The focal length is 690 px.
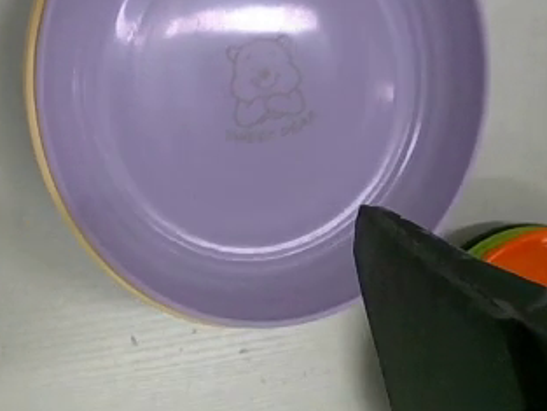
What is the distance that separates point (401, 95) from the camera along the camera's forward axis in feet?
1.152

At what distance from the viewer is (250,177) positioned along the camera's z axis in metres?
0.333

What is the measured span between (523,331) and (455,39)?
0.859ft

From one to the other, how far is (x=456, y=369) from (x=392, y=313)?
0.093 feet

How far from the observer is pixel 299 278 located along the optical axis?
335mm

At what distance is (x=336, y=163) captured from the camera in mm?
351

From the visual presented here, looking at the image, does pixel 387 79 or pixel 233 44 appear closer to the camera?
pixel 233 44

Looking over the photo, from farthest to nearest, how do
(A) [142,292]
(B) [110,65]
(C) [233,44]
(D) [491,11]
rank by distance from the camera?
(D) [491,11], (C) [233,44], (B) [110,65], (A) [142,292]

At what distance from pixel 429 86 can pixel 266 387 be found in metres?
0.170

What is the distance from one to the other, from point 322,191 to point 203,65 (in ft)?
0.292

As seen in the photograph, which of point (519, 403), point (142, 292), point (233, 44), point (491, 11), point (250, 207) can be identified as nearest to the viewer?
point (519, 403)

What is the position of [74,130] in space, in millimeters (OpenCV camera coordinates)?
(-86, -32, 285)

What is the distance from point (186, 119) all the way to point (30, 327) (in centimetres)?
11.8

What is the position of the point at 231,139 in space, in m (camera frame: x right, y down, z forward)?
(-0.020, -0.032, 0.324)

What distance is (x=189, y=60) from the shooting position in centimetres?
30.8

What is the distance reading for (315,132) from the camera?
1.124 ft

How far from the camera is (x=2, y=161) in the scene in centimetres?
28.1

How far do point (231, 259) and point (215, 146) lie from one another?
56 mm

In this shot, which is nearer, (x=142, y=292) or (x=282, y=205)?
(x=142, y=292)

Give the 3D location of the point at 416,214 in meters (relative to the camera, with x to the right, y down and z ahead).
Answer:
(0.068, 0.003, 0.344)

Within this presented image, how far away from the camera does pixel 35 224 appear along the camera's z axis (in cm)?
29.3

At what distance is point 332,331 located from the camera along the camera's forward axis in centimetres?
36.9

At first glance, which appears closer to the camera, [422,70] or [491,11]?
[422,70]
